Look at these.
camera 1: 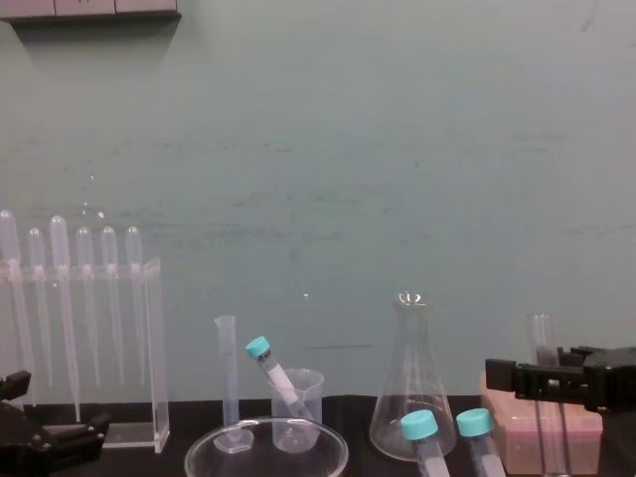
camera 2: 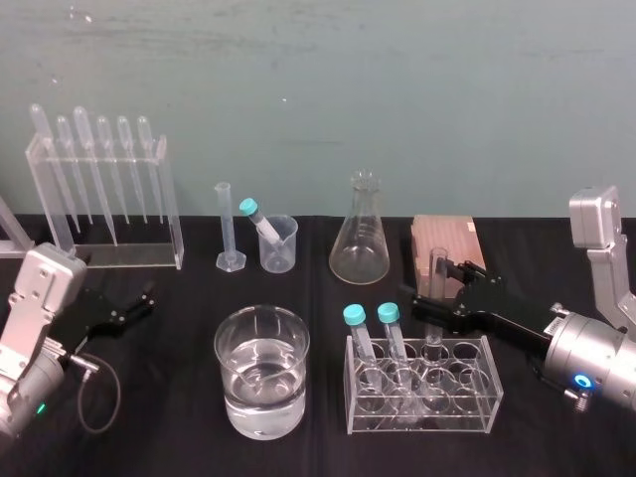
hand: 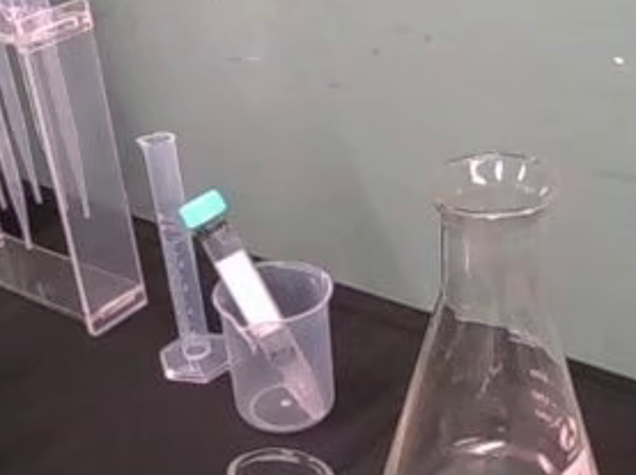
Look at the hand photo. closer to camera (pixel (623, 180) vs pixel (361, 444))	Pixel (361, 444)
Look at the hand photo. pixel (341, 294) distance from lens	545 mm
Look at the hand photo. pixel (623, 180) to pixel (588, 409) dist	326 mm
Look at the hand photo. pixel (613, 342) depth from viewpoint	793 mm
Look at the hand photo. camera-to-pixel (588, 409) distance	441 mm
